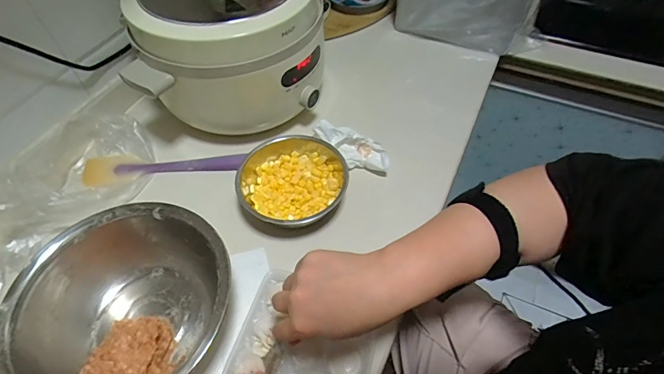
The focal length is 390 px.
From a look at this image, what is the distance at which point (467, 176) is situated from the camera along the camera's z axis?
0.96 m

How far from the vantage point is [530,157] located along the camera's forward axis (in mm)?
877

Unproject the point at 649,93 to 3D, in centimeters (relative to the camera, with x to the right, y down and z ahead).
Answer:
(52.5, -15.5, 64.1)

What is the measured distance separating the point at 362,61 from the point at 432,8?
0.17 m

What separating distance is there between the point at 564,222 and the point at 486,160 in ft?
2.06

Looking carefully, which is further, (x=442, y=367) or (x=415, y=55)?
(x=415, y=55)

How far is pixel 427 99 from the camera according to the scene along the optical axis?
2.726 feet

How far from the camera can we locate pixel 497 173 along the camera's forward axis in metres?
0.93

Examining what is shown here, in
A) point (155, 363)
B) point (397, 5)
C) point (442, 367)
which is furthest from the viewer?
point (397, 5)

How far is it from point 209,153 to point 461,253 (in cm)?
43.4

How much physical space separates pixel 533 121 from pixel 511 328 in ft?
1.57

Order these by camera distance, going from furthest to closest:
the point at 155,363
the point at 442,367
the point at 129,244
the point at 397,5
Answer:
the point at 397,5 → the point at 442,367 → the point at 129,244 → the point at 155,363

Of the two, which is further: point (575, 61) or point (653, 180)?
point (575, 61)

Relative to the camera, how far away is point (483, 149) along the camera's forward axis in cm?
91.4

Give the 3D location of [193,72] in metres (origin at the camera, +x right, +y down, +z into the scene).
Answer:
(-0.177, -0.145, 0.493)

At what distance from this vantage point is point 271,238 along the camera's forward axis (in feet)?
1.68

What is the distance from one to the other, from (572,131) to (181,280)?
0.78m

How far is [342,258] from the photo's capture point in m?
0.33

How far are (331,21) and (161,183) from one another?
44.0 centimetres

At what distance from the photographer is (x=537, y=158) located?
872mm

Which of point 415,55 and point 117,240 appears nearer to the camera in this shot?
point 117,240

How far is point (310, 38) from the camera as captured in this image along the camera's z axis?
531 mm

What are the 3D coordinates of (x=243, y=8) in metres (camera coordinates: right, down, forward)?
(-0.110, -0.221, 0.481)
